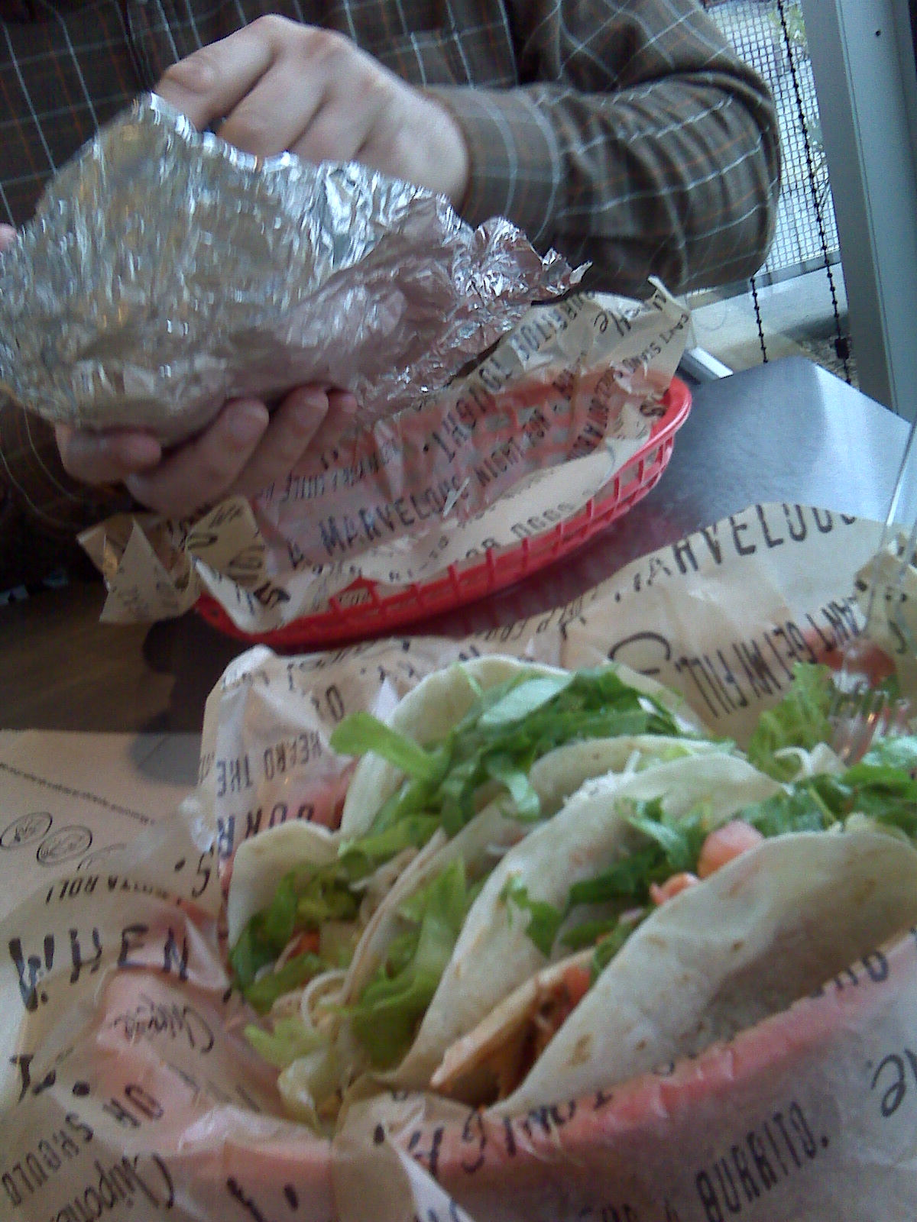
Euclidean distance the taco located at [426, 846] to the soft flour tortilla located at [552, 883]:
1.7in
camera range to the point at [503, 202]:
24.7in
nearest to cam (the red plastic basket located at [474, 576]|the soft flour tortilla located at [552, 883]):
the soft flour tortilla
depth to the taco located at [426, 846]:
14.0in
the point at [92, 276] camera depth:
18.3in
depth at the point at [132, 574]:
20.5in
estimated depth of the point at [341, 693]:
17.3in
